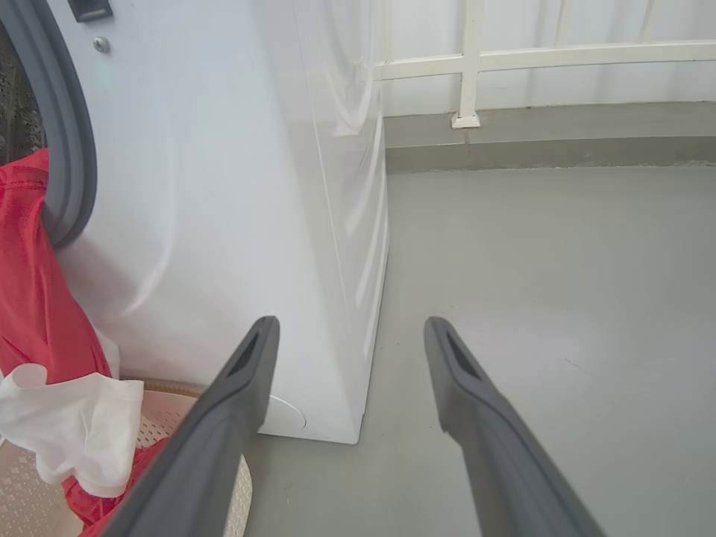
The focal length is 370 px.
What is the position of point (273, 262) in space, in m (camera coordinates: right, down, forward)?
(-0.056, -0.003, 0.239)

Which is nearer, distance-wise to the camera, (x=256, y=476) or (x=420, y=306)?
(x=256, y=476)

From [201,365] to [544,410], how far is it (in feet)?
1.309

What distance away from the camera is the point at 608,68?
940mm

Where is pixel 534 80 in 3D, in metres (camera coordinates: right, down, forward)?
(0.471, -0.501, 0.979)

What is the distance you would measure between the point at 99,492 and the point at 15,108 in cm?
52.9

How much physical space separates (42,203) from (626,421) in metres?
0.619

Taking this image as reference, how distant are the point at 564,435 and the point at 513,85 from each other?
2.992 ft

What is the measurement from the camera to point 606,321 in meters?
0.542

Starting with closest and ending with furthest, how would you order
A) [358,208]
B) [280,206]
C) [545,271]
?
[280,206], [358,208], [545,271]

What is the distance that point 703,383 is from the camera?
45.0 centimetres

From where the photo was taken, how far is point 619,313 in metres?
0.550

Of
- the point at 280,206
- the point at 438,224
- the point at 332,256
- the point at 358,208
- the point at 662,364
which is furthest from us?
the point at 438,224

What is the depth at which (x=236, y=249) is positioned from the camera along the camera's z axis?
0.236 metres

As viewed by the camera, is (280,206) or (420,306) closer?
(280,206)

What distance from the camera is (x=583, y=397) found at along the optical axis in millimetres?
455

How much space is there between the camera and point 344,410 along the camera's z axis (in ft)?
1.159

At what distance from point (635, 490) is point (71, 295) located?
0.567 metres

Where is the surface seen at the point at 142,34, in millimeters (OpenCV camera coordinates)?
(-101, -110, 161)

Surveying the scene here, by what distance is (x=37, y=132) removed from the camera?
1.610ft

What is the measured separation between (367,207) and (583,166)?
0.732m

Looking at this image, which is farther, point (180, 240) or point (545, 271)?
point (545, 271)

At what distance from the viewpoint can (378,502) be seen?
38.5 centimetres
